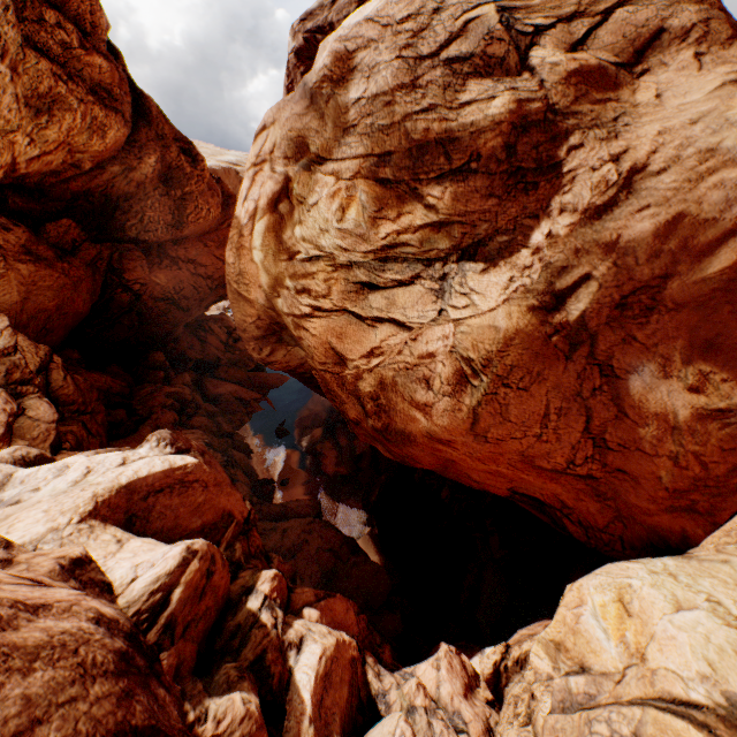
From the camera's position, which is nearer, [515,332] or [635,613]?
[635,613]

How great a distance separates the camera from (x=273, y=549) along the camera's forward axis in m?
20.1

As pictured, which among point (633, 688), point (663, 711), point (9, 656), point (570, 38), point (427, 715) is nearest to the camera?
point (9, 656)

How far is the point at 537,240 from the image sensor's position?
41.5 ft

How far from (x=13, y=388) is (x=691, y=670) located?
86.4 ft

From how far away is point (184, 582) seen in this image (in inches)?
301

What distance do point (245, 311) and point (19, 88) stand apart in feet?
51.4

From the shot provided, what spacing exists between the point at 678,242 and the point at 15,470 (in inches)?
753

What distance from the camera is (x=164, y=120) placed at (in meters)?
26.7

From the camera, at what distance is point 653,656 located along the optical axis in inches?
279

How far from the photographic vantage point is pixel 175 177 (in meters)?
27.7

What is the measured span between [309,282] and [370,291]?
301 centimetres

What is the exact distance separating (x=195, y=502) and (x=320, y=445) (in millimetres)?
26926

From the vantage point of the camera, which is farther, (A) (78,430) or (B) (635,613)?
(A) (78,430)

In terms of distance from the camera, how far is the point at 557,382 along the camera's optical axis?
1214 cm

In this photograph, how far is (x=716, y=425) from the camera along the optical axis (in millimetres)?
10922

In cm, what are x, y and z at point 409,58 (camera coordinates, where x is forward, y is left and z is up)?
(1383, -153, 1165)

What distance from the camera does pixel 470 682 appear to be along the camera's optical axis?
40.7 ft

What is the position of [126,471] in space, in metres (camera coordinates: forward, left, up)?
(9.61, 6.32, -2.69)

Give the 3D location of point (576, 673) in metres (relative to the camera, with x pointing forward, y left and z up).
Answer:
(8.78, -4.95, -7.26)

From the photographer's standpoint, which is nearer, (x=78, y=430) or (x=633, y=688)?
(x=633, y=688)

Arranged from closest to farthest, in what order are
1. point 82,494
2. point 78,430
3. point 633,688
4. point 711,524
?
point 633,688
point 82,494
point 711,524
point 78,430

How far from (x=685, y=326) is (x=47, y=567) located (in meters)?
16.4
